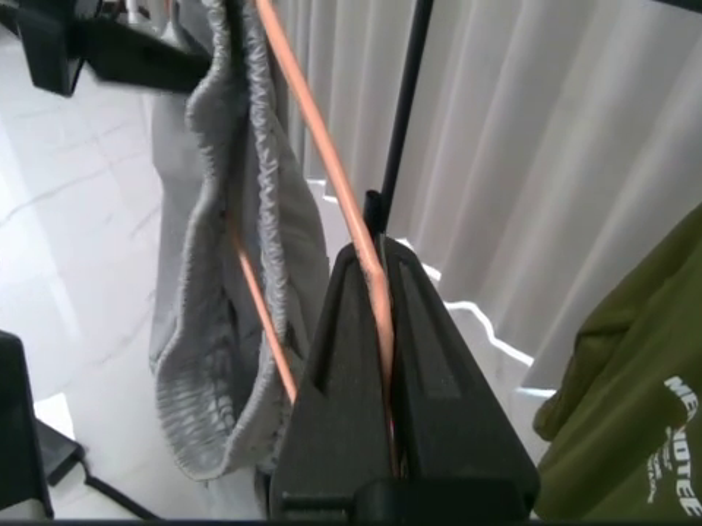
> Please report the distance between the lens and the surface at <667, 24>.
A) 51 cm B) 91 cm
B
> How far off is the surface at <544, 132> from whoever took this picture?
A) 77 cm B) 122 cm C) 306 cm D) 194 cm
B
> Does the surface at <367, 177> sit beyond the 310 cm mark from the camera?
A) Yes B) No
B
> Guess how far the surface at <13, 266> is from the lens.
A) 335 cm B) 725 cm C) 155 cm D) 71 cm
C
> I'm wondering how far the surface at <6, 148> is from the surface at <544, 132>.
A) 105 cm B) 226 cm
B
